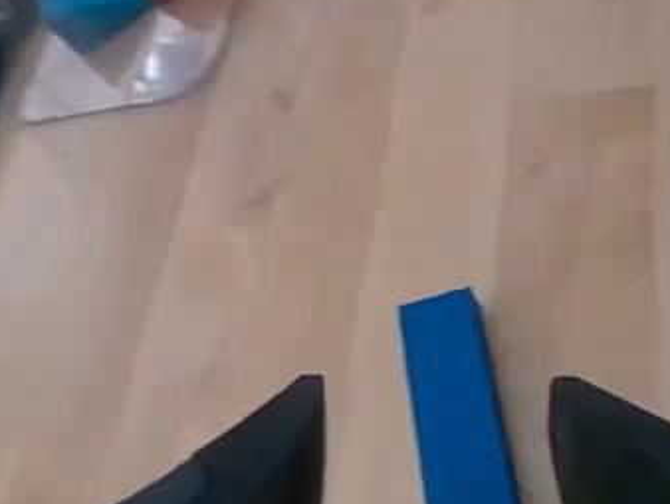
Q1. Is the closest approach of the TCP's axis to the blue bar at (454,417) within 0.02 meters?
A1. No

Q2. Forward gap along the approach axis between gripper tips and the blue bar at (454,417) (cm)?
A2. 6 centimeters

